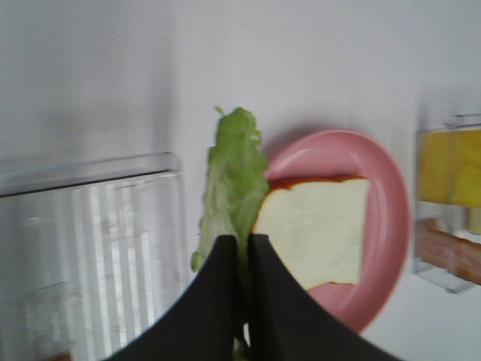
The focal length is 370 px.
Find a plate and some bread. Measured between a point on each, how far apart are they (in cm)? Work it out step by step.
Plate: at (334, 152), depth ~ 36.8 cm
Bread: at (311, 218), depth ~ 33.1 cm
Gap across the image ~ 6.7 cm
Depth gap = 36.8 - 33.1 = 3.7 cm
Distance = sqrt(gap across the image**2 + depth gap**2) = sqrt(6.7**2 + 3.7**2) = 7.7 cm
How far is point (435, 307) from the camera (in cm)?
48.3
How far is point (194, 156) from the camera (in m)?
0.306
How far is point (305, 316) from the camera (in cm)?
7.3
